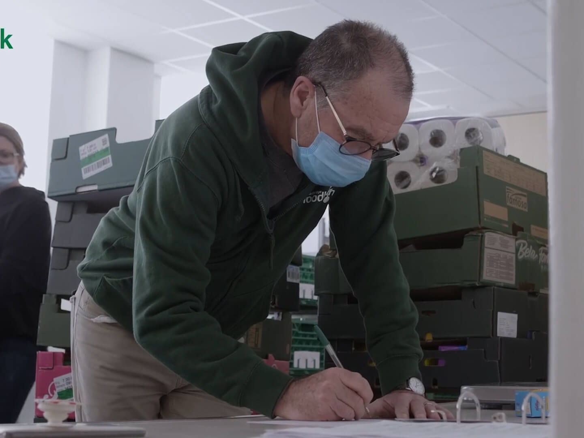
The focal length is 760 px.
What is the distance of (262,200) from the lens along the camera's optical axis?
119 centimetres

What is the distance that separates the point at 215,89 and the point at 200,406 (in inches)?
21.4

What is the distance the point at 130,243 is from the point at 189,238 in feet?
0.73

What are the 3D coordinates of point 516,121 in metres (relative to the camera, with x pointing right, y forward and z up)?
(2.10, 7.13, 0.91)

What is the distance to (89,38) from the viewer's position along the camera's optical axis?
5.33 meters

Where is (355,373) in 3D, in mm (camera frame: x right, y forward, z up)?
(86, 1033, -209)

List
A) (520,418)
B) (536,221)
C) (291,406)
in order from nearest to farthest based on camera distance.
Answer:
1. (291,406)
2. (520,418)
3. (536,221)

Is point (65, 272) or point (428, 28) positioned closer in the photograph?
point (65, 272)

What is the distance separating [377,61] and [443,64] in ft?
15.7

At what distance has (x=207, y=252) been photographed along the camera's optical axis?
1096 mm

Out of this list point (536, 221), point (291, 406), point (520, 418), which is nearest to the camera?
point (291, 406)

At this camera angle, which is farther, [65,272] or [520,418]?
[65,272]

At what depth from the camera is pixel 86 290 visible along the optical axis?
1.32 meters

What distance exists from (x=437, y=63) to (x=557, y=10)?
5.61 meters

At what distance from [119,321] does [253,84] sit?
45cm

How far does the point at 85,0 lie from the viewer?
4.61 metres

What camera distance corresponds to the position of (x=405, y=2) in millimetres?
4608

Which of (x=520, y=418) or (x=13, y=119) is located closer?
(x=520, y=418)

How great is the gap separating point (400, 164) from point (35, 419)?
143 centimetres

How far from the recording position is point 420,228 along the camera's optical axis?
2056 millimetres

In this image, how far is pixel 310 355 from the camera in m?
2.69

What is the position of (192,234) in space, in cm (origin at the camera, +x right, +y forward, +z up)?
(-14, 107, -2)

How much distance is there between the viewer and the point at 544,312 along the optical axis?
217cm
